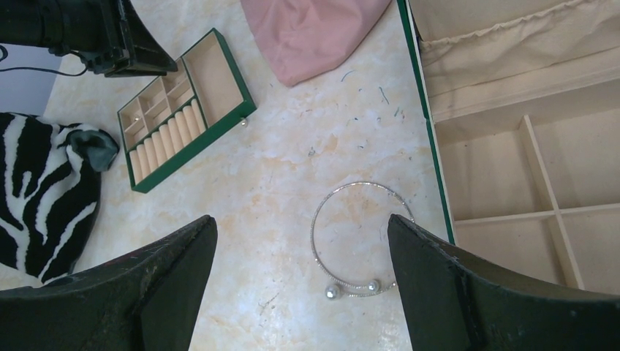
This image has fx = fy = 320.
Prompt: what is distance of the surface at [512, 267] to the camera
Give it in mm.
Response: 251mm

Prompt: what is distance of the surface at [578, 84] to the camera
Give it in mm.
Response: 216mm

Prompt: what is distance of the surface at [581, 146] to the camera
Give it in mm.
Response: 251mm

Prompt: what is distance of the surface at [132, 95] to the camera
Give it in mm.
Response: 544mm

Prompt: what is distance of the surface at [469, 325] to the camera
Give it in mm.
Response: 76mm

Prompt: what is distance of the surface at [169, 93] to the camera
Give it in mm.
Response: 473mm

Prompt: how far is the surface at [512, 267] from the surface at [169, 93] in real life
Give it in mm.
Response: 477mm

